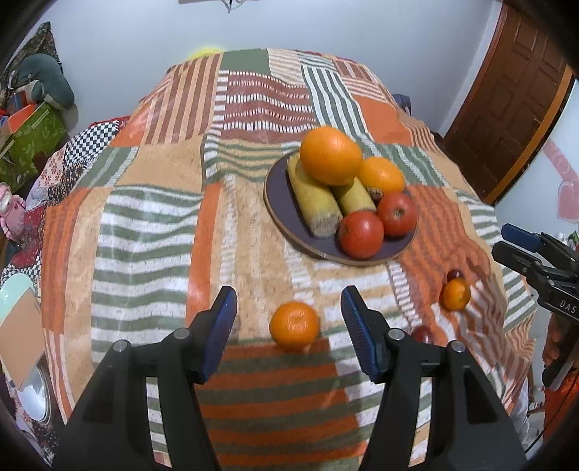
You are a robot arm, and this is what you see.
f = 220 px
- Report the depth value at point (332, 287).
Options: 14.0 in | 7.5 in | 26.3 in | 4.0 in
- 7.5 in
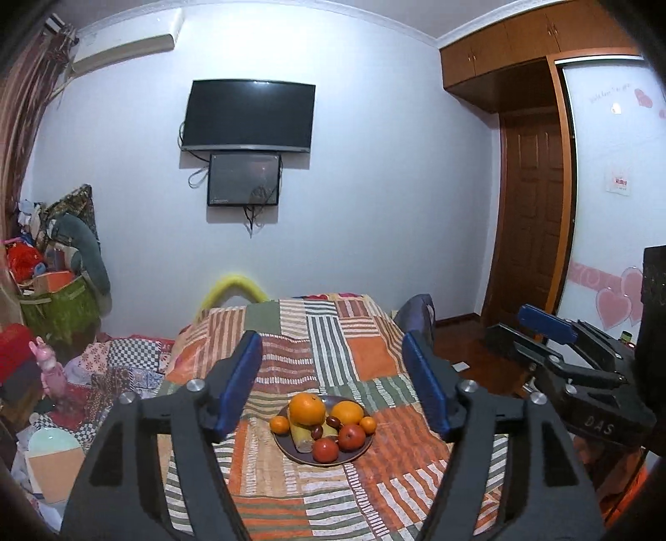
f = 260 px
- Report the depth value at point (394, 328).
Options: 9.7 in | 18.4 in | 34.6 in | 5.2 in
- 34.6 in
